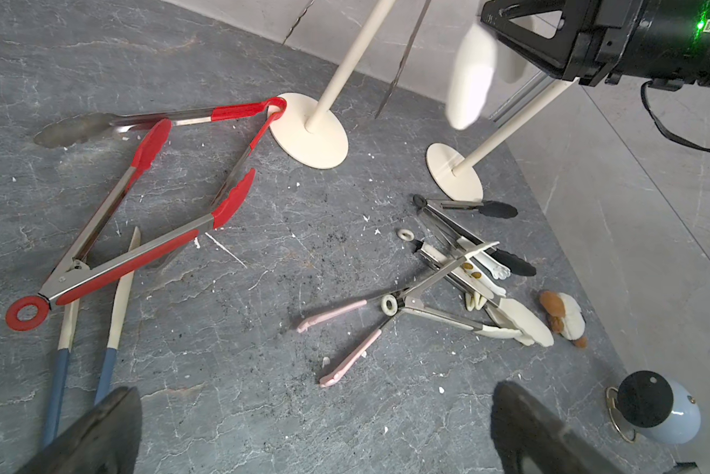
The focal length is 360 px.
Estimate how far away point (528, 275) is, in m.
0.614
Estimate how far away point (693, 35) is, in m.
0.233
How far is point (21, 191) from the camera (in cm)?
33.4
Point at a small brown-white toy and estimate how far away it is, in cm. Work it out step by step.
Location: (559, 303)
Edge pixels: (554, 292), (577, 346)
Span in the image = sqrt((577 - 554)^2 + (346 - 292)^2) = 59 px
Actual span: about 9.2 cm
Depth = focal length * actual span / span in the image = 360 * 9.2 / 59 = 56.1 cm
